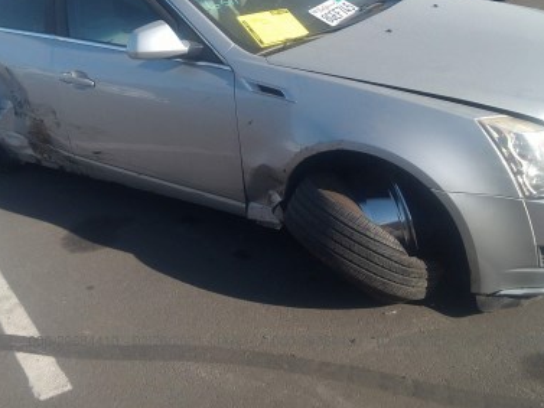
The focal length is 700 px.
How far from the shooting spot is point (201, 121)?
336 centimetres

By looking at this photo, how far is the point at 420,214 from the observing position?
2912 mm

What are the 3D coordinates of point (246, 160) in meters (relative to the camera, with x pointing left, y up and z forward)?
(0.12, 0.20, 3.28)

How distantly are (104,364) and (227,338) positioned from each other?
53 cm

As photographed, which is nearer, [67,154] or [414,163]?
[414,163]

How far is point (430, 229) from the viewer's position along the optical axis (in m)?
2.91

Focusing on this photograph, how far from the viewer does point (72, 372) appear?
2.97 metres

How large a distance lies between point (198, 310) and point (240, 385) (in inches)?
22.5

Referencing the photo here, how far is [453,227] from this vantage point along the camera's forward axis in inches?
110

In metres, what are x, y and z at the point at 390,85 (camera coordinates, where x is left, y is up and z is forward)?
(-0.49, 0.49, 2.87)

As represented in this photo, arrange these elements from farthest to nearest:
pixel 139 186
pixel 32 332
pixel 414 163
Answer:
pixel 139 186 → pixel 32 332 → pixel 414 163

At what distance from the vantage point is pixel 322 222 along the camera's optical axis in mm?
2963

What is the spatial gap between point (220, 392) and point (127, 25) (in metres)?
1.98

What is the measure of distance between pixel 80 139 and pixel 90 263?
0.73 meters

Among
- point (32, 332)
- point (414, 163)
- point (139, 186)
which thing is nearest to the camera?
point (414, 163)

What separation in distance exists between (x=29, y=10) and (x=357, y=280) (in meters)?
2.63

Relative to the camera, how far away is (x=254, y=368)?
290cm

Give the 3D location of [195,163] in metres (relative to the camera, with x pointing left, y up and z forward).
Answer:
(0.38, 0.20, 3.50)

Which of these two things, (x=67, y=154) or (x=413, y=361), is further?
(x=67, y=154)

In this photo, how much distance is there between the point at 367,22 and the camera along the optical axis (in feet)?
11.9

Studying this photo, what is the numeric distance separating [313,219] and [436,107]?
2.28 feet

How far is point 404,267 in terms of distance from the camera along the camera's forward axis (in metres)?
2.92

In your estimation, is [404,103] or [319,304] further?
[319,304]
